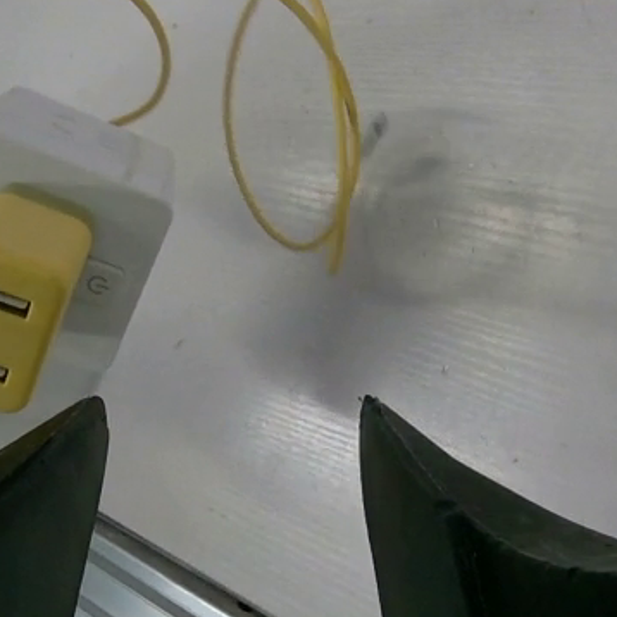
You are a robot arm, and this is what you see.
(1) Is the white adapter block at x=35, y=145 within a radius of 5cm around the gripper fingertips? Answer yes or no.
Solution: no
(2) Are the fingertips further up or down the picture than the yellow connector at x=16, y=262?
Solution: down
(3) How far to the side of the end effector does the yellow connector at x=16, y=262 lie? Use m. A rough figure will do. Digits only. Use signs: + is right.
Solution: -0.05
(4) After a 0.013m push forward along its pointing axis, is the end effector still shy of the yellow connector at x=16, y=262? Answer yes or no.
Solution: yes
